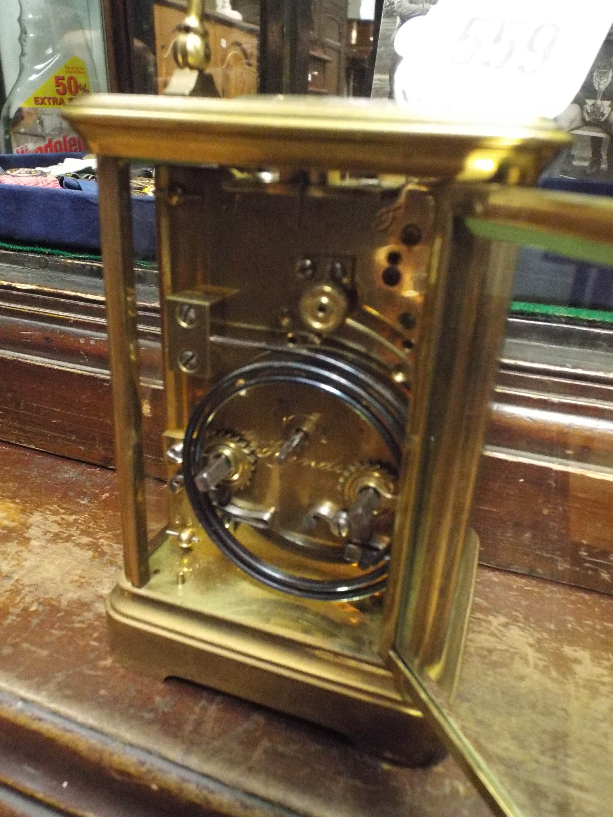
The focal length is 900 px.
the brass plate bracket near (194, 328)/the yellow sticker near (61, 86) closer to camera = The brass plate bracket.
the gong coil spring near (325, 379) z-depth = 7 inches.
the toothed gear near (234, 455) z-depth = 8 inches.
range the brass plate bracket near (194, 328) to the yellow sticker near (61, 86) = 12 inches.
the gong coil spring near (325, 379) width = 2 inches.
